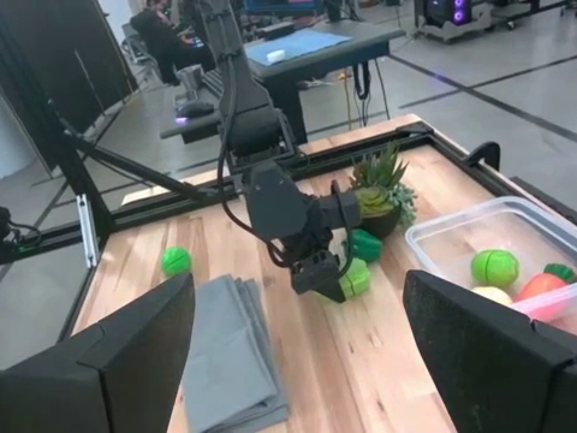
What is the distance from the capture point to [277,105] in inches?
46.84

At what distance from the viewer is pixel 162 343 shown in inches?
3.11

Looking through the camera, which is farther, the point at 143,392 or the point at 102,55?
the point at 102,55

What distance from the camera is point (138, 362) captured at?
6.8 cm

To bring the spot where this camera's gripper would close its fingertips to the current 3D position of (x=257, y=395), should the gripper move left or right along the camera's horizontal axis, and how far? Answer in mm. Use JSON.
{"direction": "left", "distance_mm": 36}

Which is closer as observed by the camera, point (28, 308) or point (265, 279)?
point (265, 279)

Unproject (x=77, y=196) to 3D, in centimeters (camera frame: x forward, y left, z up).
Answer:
(77.6, 43.6, 4.1)

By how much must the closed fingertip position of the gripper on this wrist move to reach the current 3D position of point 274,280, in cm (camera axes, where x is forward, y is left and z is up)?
(49.3, 2.6, -8.0)

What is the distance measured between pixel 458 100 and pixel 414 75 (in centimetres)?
85.5

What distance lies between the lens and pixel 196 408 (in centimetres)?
41.9

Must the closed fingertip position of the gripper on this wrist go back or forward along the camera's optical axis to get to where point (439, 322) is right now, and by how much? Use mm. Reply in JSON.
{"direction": "back", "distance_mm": 19}

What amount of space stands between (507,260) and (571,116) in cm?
267.5

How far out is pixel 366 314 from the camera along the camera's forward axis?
0.51 meters

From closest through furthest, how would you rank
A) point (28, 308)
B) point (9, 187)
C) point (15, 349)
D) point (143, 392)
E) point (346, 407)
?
1. point (143, 392)
2. point (346, 407)
3. point (15, 349)
4. point (28, 308)
5. point (9, 187)

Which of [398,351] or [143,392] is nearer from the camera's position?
[143,392]

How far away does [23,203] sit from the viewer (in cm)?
329.7

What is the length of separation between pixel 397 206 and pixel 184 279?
536 mm

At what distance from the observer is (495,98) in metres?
3.04

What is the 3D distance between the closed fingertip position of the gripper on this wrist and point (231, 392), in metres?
0.36

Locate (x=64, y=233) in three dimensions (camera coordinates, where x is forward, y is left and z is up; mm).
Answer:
(844, 505, -39)

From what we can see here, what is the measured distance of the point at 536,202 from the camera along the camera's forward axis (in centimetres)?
58.9

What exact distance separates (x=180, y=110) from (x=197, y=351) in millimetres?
920

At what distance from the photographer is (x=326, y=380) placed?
0.45 metres

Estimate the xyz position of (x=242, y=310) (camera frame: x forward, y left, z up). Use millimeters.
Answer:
(538, 65, -131)

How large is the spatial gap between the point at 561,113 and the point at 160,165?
2.90m

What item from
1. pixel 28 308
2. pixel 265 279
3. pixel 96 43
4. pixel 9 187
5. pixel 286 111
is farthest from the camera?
pixel 96 43

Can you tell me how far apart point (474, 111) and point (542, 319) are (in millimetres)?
2863
